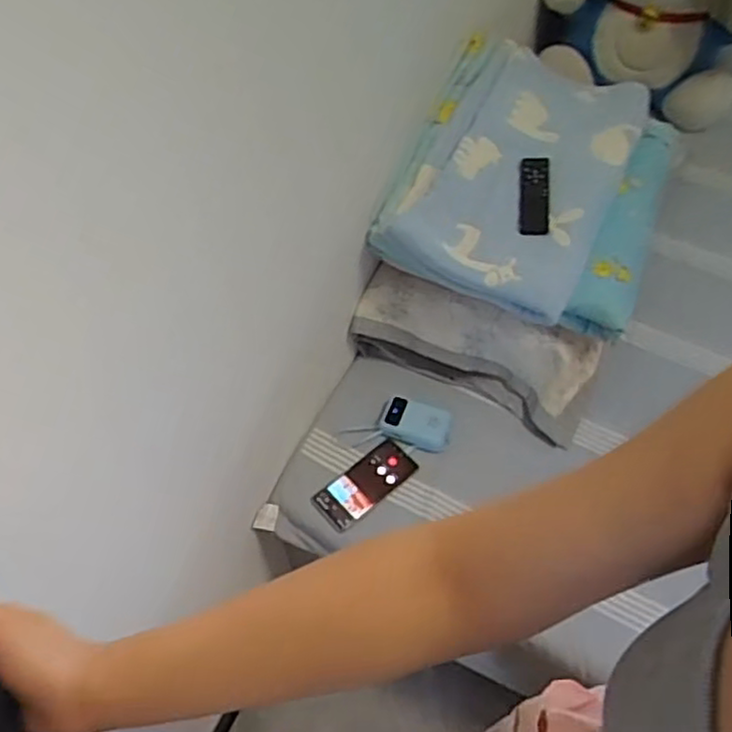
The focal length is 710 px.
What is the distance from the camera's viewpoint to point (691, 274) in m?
1.25

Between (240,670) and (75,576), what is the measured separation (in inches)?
28.28

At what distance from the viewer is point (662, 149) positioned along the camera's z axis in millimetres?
1060

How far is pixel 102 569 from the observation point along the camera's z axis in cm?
103.2

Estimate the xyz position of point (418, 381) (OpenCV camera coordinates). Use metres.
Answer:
(0.087, 0.025, 1.174)

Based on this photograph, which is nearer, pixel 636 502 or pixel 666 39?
pixel 636 502

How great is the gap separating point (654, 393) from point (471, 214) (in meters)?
0.44

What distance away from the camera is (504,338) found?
1.08 metres

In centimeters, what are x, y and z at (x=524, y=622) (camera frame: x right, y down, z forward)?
(8.8, 14.3, 39.6)

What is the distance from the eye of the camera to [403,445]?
1101 mm

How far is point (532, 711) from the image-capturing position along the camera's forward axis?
0.63 metres

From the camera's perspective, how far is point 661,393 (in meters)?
1.15

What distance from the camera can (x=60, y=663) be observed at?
15.94 inches

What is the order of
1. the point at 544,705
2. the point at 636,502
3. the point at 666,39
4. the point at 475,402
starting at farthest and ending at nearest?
the point at 666,39 → the point at 475,402 → the point at 544,705 → the point at 636,502

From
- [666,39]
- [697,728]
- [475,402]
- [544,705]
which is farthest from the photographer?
[666,39]

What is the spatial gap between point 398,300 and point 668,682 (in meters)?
0.85

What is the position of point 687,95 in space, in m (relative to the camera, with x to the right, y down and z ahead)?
(0.596, -0.502, 1.319)

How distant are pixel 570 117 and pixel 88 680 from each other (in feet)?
3.14

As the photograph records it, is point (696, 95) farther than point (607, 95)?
Yes

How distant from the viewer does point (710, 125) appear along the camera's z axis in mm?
1375

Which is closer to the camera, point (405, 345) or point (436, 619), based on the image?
point (436, 619)

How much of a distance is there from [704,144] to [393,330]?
76.7cm

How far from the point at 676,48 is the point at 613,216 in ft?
1.79
